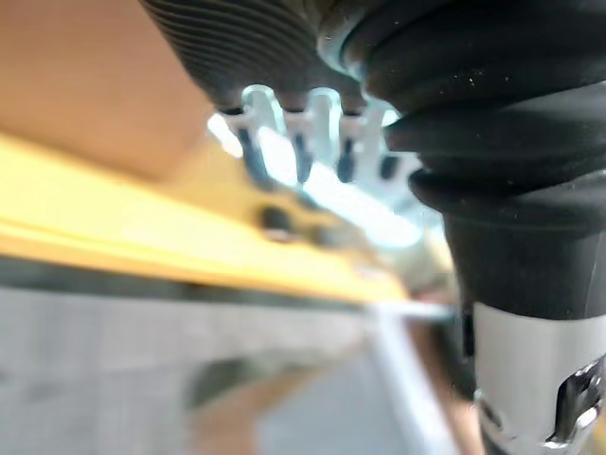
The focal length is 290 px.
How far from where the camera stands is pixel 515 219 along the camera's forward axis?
6.4 cm

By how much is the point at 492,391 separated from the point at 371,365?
0.246 meters

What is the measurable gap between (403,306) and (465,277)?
0.325m

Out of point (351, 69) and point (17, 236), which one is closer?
point (351, 69)

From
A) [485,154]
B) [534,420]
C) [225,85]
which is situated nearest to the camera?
[485,154]

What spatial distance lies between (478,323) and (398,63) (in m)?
0.127

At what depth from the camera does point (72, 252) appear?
39.4 centimetres

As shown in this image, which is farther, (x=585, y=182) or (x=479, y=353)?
(x=479, y=353)

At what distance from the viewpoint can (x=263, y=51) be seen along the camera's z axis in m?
0.074

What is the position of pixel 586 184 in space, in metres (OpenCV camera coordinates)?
(0.062, -0.012, 0.065)

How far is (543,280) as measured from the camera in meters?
0.081

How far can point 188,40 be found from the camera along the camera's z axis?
0.071 meters

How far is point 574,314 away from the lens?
0.086 metres

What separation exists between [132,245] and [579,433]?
0.507m

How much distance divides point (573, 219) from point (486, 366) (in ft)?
0.354

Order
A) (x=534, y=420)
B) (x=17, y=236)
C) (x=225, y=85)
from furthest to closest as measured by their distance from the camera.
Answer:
(x=17, y=236)
(x=534, y=420)
(x=225, y=85)

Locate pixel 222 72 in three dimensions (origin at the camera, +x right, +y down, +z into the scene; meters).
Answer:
(-0.025, -0.046, 0.081)

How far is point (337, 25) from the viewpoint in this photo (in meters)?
0.055

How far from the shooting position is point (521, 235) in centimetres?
7.0

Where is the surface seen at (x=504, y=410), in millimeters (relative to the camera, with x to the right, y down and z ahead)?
(99, 89, 147)

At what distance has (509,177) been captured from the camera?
6.5 cm

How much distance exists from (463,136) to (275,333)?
87.3cm

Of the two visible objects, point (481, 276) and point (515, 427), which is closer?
point (481, 276)
